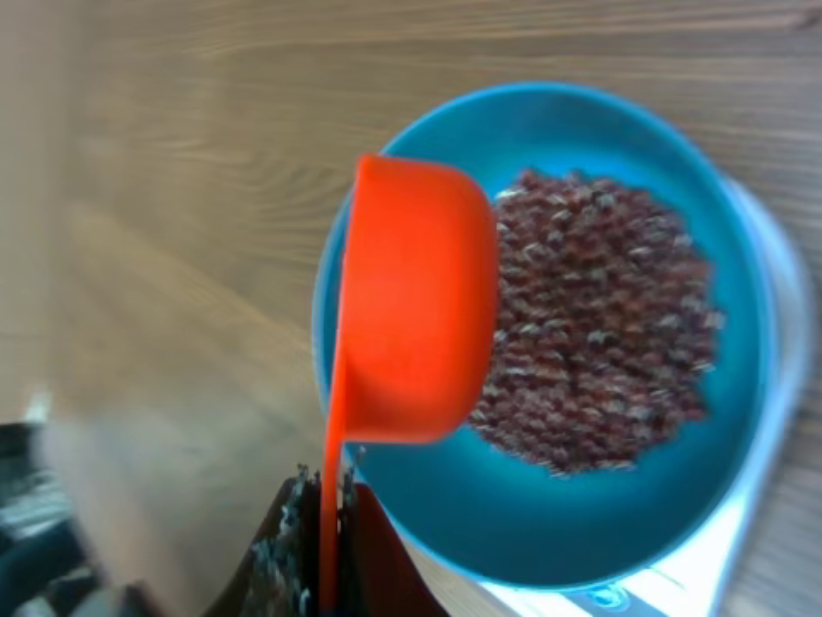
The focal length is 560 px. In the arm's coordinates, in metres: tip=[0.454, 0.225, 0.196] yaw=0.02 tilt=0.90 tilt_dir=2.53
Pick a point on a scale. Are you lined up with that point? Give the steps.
Scale: at (679, 585)
Where the gripper would land if it went straight down: (643, 420)
Gap right in the picture ≈ 0.003 m
Gap up in the picture ≈ -0.066 m
Picture right, in the arm's axes = (cos(yaw), sin(yaw)) = (cos(0.02), sin(0.02)) = (1.000, 0.020)
Picture up, in the arm's axes = (-sin(yaw), cos(yaw)) = (-0.020, 1.000)
Move = gap right · picture right + gap up · picture up = 0.003 · (1.000, 0.020) + (-0.066) · (-0.020, 1.000) = (0.004, -0.066) m
Target = tip + move = (0.454, 0.225) + (0.004, -0.066) = (0.458, 0.159) m
Distance to move = √(0.004² + (-0.066)²) = 0.066 m
Lined up (within 0.02 m)? 0.066 ≥ 0.02, so no
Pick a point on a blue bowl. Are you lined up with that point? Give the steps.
Blue bowl: at (535, 530)
Where the gripper would land if it went straight down: (643, 420)
Gap right in the picture ≈ -0.031 m
Gap up in the picture ≈ -0.041 m
Picture right, in the arm's axes = (cos(yaw), sin(yaw)) = (cos(0.02), sin(0.02)) = (1.000, 0.020)
Picture up, in the arm's axes = (-sin(yaw), cos(yaw)) = (-0.020, 1.000)
Move = gap right · picture right + gap up · picture up = -0.031 · (1.000, 0.020) + (-0.041) · (-0.020, 1.000) = (-0.030, -0.042) m
Target = tip + move = (0.454, 0.225) + (-0.030, -0.042) = (0.424, 0.183) m
Distance to move = √((-0.030)² + (-0.042)²) = 0.052 m
Lined up (within 0.02 m)? 0.052 ≥ 0.02, so no
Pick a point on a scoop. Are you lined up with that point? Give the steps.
Scoop: at (420, 256)
Where the gripper would land if it went straight down: (643, 420)
Gap right in the picture ≈ 0.008 m, ignoring height (the point only appears left of the landing spot because of the viewpoint)
Gap up in the picture ≈ 0.044 m
Picture right, in the arm's axes = (cos(yaw), sin(yaw)) = (cos(0.02), sin(0.02)) = (1.000, 0.020)
Picture up, in the arm's axes = (-sin(yaw), cos(yaw)) = (-0.020, 1.000)
Move = gap right · picture right + gap up · picture up = 0.008 · (1.000, 0.020) + 0.044 · (-0.020, 1.000) = (0.007, 0.044) m
Target = tip + move = (0.454, 0.225) + (0.007, 0.044) = (0.461, 0.269) m
Distance to move = √(0.007² + 0.044²) = 0.045 m
Lined up (within 0.02 m)? 0.045 ≥ 0.02, so no
